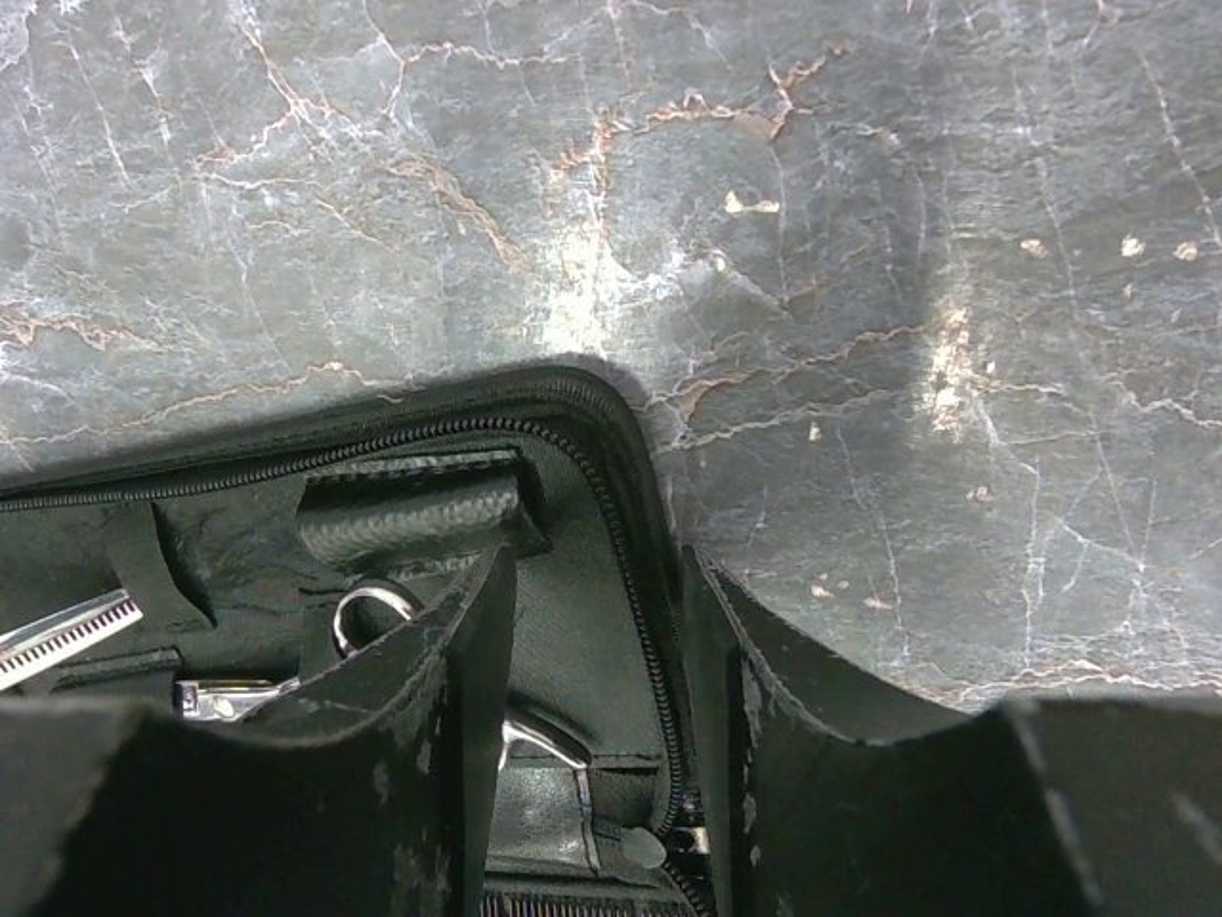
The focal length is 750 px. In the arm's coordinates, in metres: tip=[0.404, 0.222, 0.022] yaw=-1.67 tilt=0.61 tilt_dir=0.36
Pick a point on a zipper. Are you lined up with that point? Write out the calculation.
Zipper: pixel (566, 390)
Going straight down, the gripper lands at: (597, 564)
Error right in the picture ~ -0.006 m
Error up in the picture ~ 0.035 m
Picture right, in the arm's axes = (cos(yaw), sin(yaw)) = (cos(-1.67), sin(-1.67)) = (-0.099, -0.995)
Picture up, in the arm's axes = (-sin(yaw), cos(yaw)) = (0.995, -0.099)
Move = error right * picture right + error up * picture up = -0.006 * (-0.099, -0.995) + 0.035 * (0.995, -0.099) = (0.035, 0.003) m
New position = tip + move = (0.404, 0.222) + (0.035, 0.003) = (0.439, 0.225) m
Length of the move = sqrt(0.035**2 + 0.003**2) = 0.035 m
Lined up (within 0.02 m)? 0.035 >= 0.02, so no
